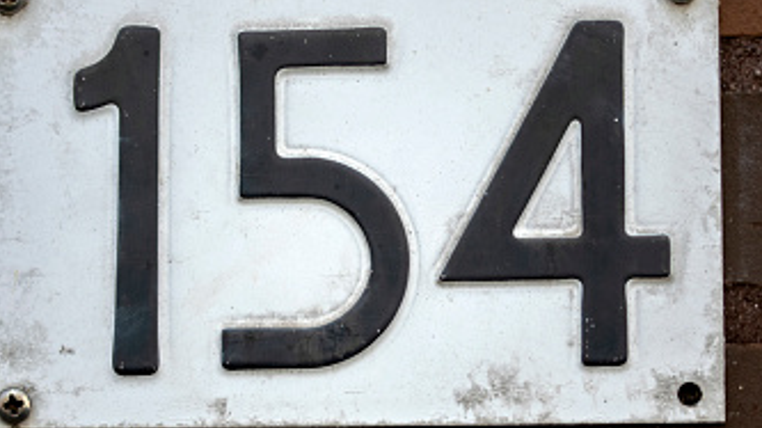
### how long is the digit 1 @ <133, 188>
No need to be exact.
Approx. 82 millimetres

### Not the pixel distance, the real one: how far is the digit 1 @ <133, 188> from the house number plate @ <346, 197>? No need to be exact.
Approx. 51 millimetres

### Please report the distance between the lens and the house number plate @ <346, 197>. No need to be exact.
Approx. 344 millimetres

